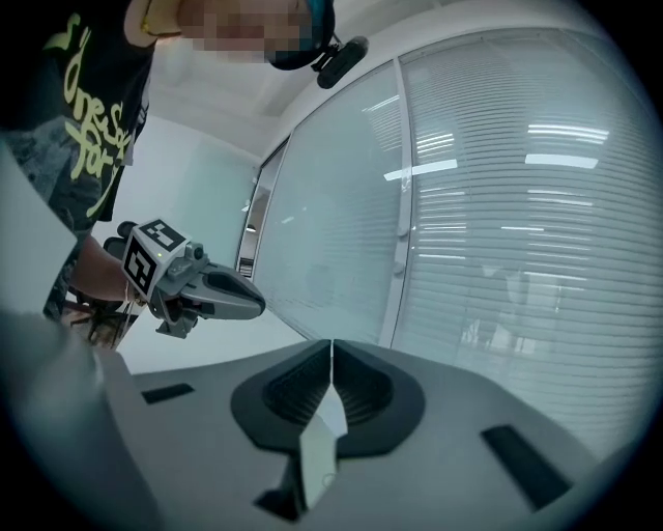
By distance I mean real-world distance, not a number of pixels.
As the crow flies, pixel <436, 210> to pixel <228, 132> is 2.61 m.
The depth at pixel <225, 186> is 1.61 m.
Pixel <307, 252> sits 0.66 m from the camera.
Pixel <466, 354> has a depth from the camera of 0.23 m.
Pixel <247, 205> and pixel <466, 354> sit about 2.29 m from each other.
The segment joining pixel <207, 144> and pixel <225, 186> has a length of 0.68 m.
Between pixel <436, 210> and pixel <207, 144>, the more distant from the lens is pixel <207, 144>.
